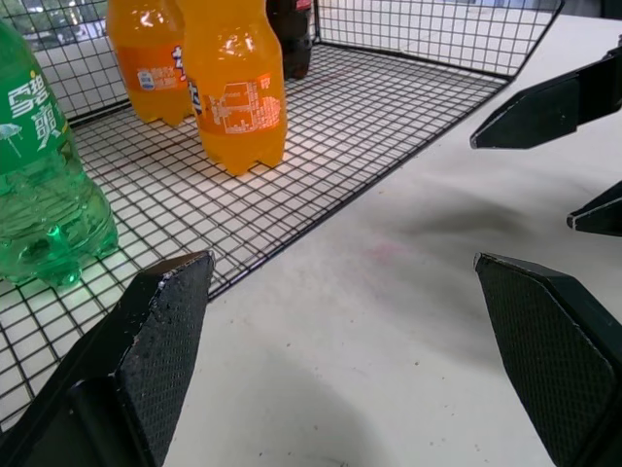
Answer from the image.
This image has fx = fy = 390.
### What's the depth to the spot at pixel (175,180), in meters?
about 0.260 meters

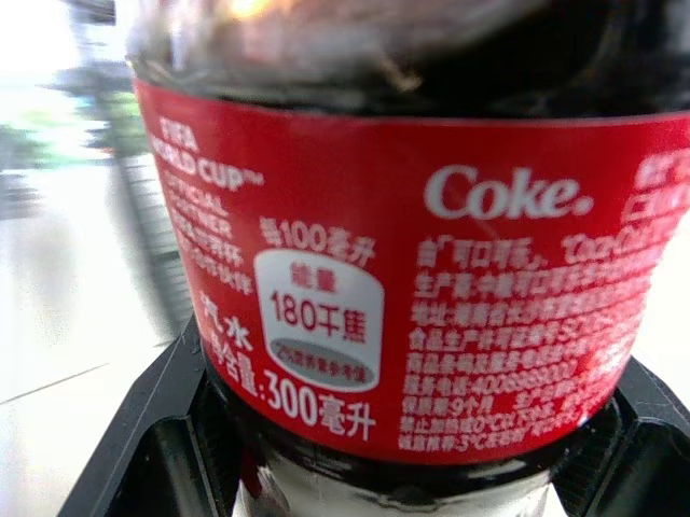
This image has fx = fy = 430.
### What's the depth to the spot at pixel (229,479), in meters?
about 0.068 meters

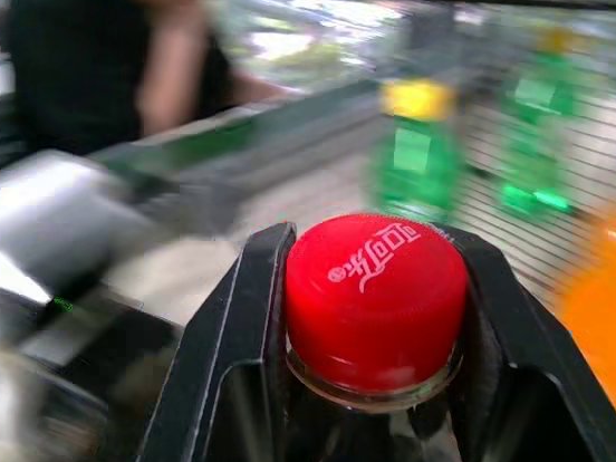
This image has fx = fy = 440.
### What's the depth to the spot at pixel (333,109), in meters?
about 0.477 meters

